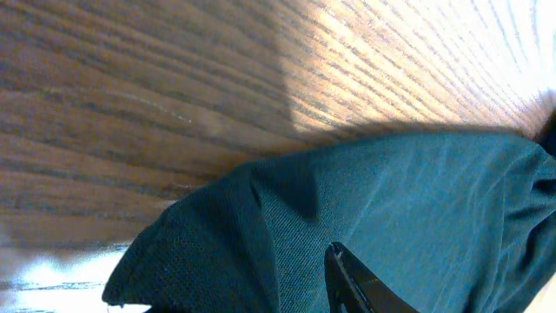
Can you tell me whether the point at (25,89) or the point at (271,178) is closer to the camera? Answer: The point at (25,89).
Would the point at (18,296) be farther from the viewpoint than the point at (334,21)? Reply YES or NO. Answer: NO.
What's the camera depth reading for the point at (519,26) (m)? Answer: 0.202 meters.
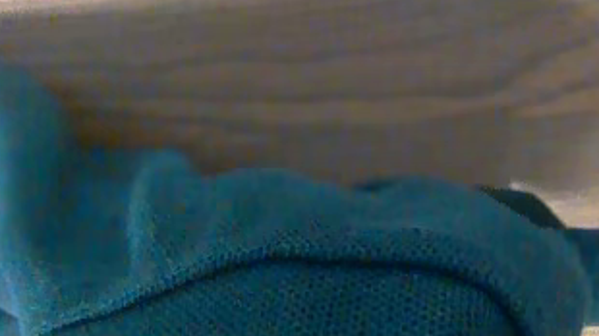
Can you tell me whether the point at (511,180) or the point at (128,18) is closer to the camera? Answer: The point at (511,180).
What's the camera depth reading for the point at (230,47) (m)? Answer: 0.392 meters.
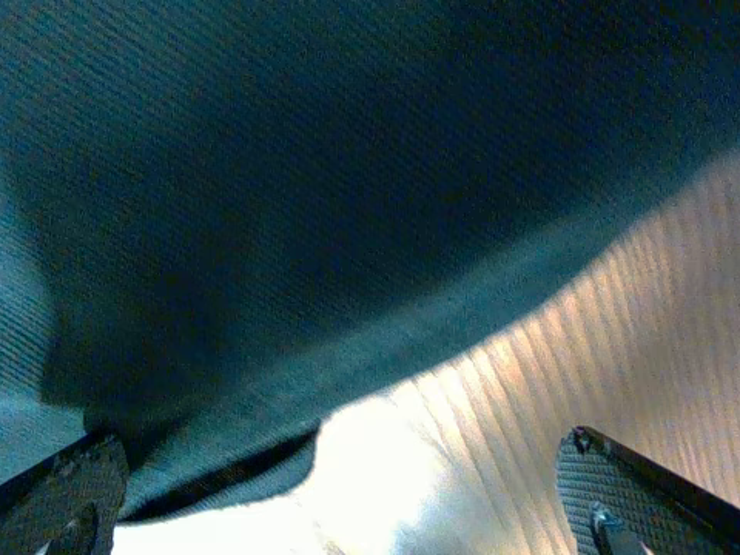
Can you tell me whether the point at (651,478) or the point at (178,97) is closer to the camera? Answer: The point at (651,478).
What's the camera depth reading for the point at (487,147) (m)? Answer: 0.121 meters.
